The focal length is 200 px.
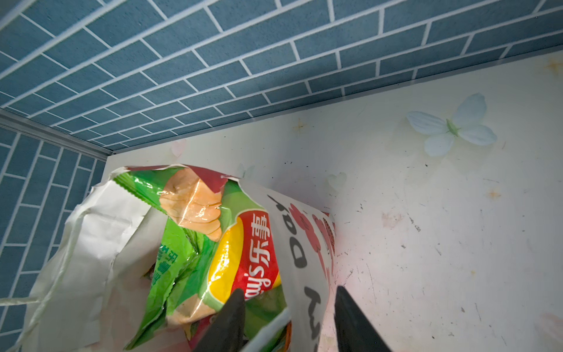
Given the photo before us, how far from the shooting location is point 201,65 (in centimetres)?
34.1

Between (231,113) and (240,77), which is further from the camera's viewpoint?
(231,113)

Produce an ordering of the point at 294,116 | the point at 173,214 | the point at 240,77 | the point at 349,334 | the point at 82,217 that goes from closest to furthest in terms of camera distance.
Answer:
1. the point at 349,334
2. the point at 173,214
3. the point at 82,217
4. the point at 240,77
5. the point at 294,116

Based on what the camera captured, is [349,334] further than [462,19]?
No

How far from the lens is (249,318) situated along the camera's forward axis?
11.8 centimetres

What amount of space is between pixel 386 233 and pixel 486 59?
1.010ft

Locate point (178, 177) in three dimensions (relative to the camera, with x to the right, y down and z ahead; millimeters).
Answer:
(-66, -4, 121)

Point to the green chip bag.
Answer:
[237,259]

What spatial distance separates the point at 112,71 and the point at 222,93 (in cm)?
18.8

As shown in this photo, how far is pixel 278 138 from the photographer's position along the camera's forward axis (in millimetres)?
410

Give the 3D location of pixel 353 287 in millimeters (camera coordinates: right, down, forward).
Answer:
(99, 144, 297)

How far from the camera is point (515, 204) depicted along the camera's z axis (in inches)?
10.12

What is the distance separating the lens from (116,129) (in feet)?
1.739

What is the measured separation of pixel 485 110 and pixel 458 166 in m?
0.092

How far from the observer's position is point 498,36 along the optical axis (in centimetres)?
28.6

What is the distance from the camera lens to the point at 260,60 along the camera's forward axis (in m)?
0.329

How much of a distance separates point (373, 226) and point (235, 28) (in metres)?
0.343

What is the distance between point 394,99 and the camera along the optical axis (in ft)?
1.149
